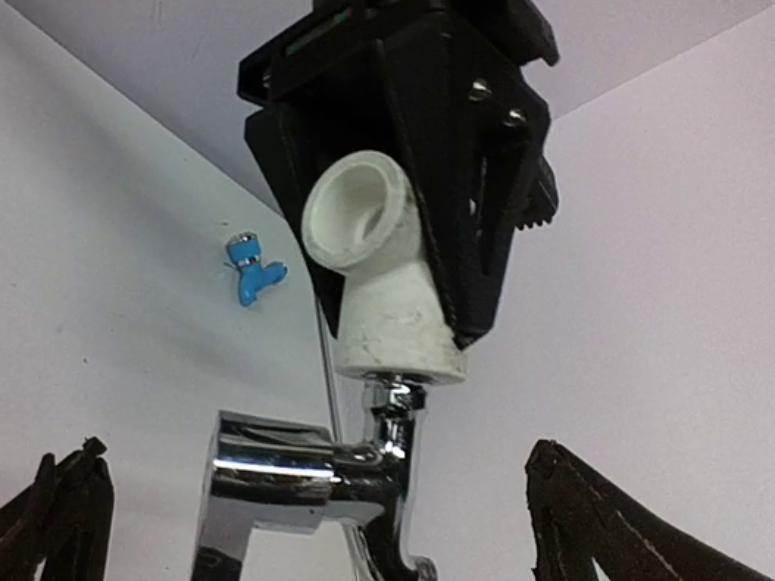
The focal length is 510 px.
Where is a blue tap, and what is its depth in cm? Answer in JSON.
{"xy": [250, 269], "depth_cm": 61.3}
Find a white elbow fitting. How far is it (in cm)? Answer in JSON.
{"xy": [378, 269], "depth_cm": 12.9}
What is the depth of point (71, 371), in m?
0.36
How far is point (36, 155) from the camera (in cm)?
42.0
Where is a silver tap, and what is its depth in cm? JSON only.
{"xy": [297, 471], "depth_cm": 10.7}
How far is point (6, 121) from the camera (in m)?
0.40
